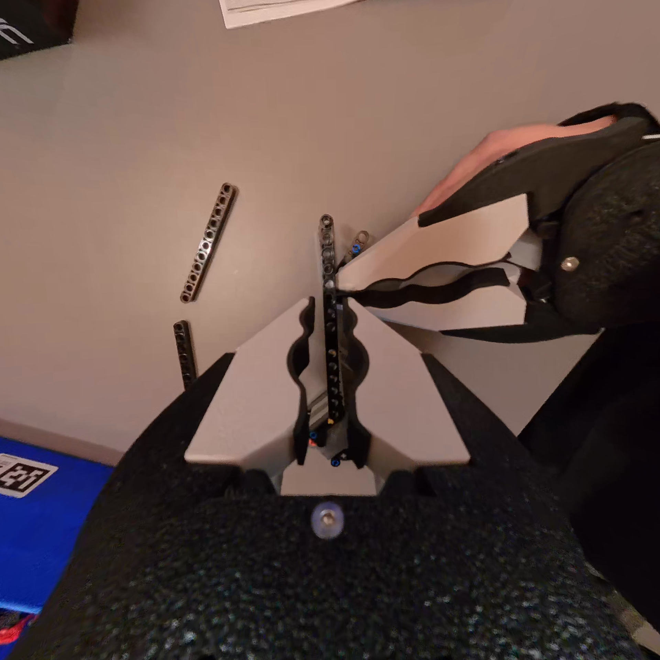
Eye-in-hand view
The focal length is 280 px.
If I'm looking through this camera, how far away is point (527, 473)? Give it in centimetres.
6.1 cm
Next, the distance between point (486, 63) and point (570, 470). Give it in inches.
13.5 in
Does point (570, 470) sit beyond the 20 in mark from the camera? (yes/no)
no
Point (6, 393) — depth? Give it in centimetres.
21.1 cm
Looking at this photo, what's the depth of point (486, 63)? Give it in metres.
0.180 m
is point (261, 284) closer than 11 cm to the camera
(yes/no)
no
